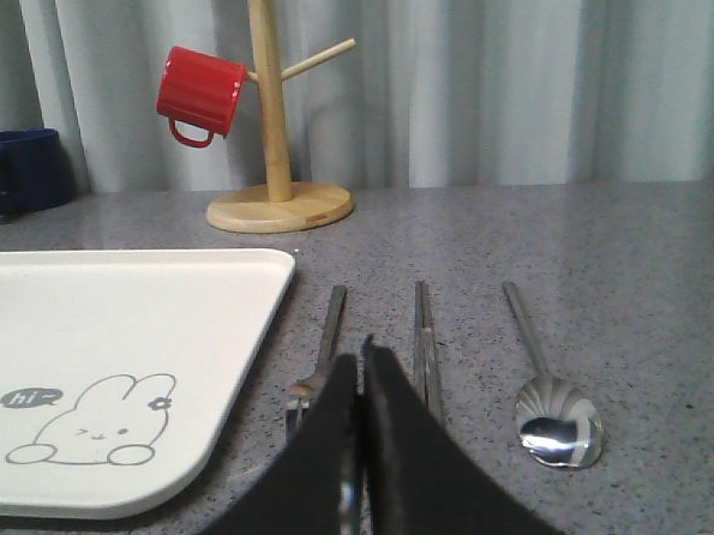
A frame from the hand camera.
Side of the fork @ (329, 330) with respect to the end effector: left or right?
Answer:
left
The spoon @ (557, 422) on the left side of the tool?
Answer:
no
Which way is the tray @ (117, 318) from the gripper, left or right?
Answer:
left
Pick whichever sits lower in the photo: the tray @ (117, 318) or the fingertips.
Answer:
the fingertips
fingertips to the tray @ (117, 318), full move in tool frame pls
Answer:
left: 16.1 cm / down: 11.9 cm / forward: 24.9 cm
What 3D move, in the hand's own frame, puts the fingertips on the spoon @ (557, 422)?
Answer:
right: 8.7 cm / down: 10.1 cm / forward: 12.2 cm
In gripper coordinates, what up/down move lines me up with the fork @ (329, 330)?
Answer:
down: 11.4 cm
